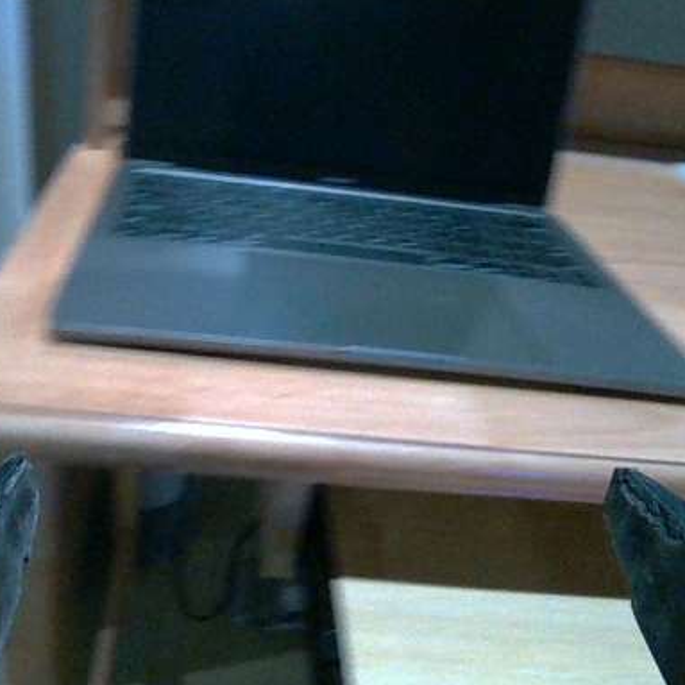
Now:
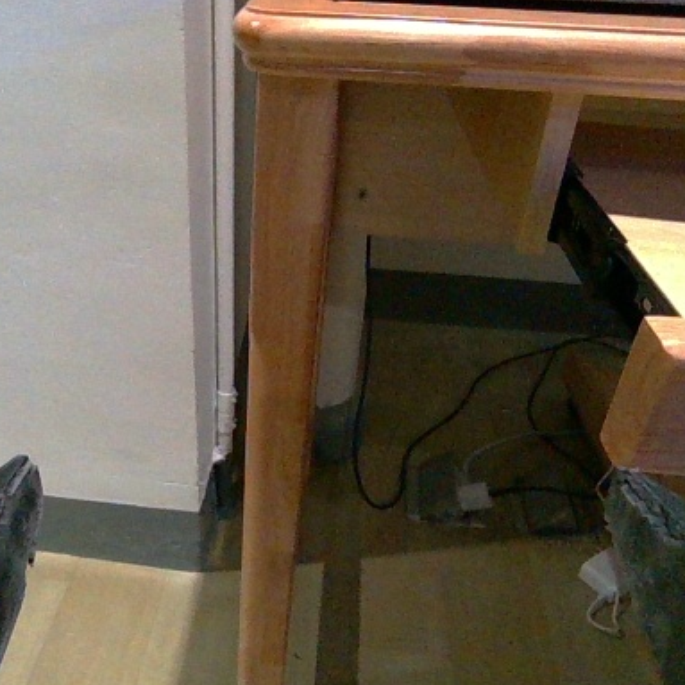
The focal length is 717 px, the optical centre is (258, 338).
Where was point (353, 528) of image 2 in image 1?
[177, 640]
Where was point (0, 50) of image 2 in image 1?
out of view
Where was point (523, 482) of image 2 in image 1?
hidden
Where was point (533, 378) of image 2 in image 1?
hidden
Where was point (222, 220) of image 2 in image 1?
hidden
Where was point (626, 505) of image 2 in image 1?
on the gripper
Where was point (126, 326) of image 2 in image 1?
out of view
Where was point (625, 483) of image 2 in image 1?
on the gripper
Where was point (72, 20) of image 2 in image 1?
out of view
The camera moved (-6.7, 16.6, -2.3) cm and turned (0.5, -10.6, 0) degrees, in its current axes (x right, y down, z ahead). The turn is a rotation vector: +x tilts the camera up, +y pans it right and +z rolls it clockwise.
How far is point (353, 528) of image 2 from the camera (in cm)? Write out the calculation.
Match in image 1: (177, 640)
Lens distortion: small
Corrected for the turn = (177, 640) rotated by (-0.5, 10.6, 0) degrees = (310, 646)
Parallax in y = 646 − 528 = 118 px
Pixels from centre = 646 − 338 = 308 px
Depth = (focal length × move down − pixels from centre × move ahead) ÷ parallax = (717 × 16.6 − 308 × (-2.3)) ÷ 118 = (11902.2 − (-708.4)) ÷ 118 = 12610.6 ÷ 118 = 106.9 cm
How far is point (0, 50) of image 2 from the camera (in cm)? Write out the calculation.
Match in image 1: out of view, so can't triangulate
Estimated depth ≈ 62.9 cm
